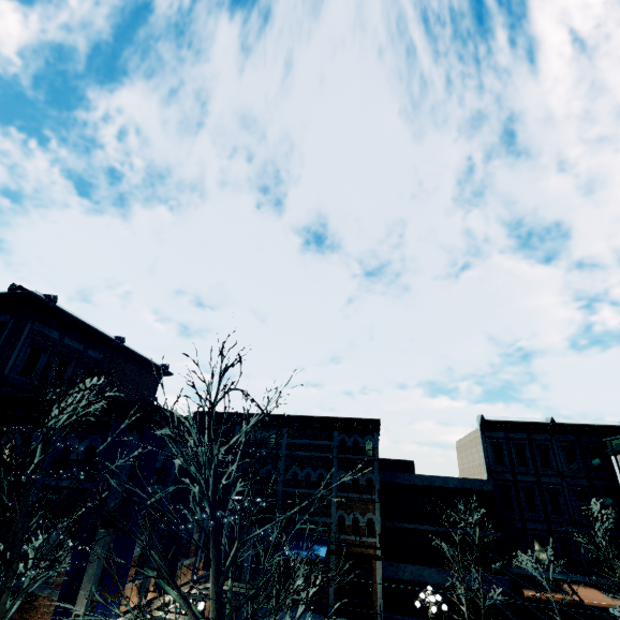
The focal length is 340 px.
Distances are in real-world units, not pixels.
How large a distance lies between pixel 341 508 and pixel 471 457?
16861 mm

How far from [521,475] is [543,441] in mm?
3214

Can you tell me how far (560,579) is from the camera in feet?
76.5

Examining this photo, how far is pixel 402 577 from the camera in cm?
2390

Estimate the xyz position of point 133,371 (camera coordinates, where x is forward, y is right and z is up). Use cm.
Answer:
(2177, -1133, -399)

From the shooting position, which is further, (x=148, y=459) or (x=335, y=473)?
(x=335, y=473)

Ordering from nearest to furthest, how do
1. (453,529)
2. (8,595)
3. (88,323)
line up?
(8,595) → (88,323) → (453,529)

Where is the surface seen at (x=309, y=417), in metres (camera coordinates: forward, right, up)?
(27.58, -0.10, -8.65)

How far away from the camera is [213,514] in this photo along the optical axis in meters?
6.52

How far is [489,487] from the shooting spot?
25408 mm

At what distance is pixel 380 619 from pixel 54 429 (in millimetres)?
22939

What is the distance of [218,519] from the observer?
21.4ft

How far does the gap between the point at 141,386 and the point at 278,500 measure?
12.5 meters

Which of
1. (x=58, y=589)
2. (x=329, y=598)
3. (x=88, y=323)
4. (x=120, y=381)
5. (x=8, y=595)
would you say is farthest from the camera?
(x=329, y=598)

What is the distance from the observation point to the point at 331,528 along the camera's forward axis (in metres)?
23.8

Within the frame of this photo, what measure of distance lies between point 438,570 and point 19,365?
27.6m

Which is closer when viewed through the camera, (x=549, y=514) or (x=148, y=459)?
(x=148, y=459)

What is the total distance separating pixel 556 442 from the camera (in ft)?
88.6

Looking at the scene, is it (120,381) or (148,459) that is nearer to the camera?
(148,459)

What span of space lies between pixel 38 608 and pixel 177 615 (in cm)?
459

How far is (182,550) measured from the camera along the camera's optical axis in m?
15.0

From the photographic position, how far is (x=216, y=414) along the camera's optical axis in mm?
28939

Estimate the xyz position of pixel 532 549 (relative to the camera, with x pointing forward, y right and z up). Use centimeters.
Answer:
(2453, 1538, -1667)
